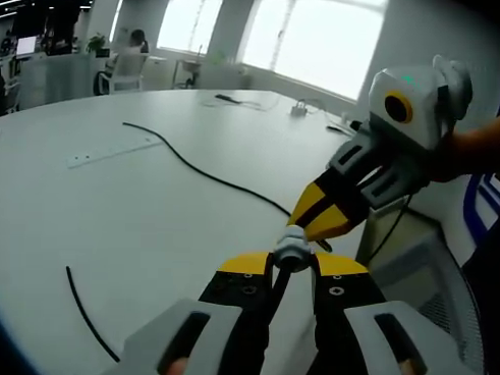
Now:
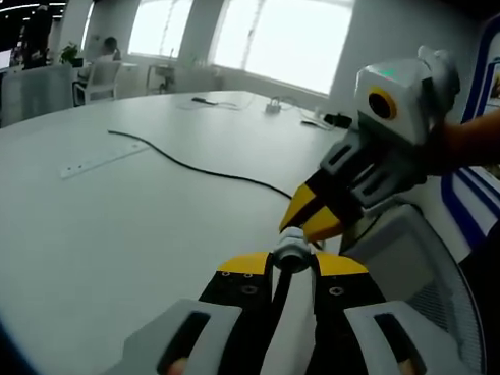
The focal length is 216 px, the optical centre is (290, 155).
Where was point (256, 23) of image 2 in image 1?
[286, 24]
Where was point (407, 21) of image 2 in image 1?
[439, 30]
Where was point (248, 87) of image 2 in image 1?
[276, 87]
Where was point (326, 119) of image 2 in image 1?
[352, 126]
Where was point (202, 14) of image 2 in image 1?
[232, 13]
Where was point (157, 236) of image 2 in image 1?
[154, 239]
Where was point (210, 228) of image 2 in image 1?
[212, 236]
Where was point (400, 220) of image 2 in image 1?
[424, 248]
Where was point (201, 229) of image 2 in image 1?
[202, 236]
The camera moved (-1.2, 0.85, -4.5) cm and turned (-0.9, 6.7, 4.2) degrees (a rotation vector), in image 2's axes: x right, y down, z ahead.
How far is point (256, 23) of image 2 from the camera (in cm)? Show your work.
In image 1: (286, 24)
Lens distortion: too large to triangulate
Estimated depth ≈ 248.7 cm
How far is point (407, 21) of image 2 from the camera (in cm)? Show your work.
In image 1: (439, 30)
Lens distortion: too large to triangulate
Estimated depth ≈ 185.5 cm
